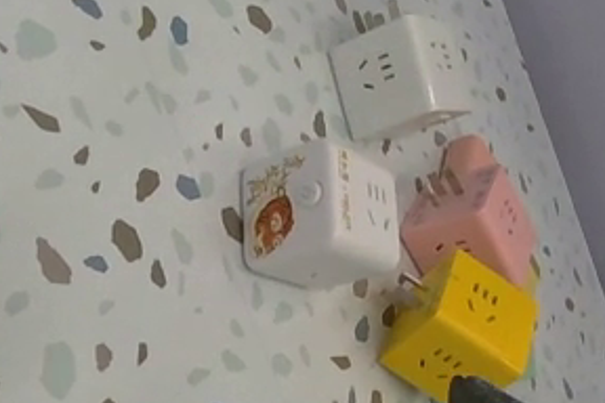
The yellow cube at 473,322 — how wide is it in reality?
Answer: Approximately 6.4 cm
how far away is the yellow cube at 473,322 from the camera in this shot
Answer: Approximately 43.5 cm
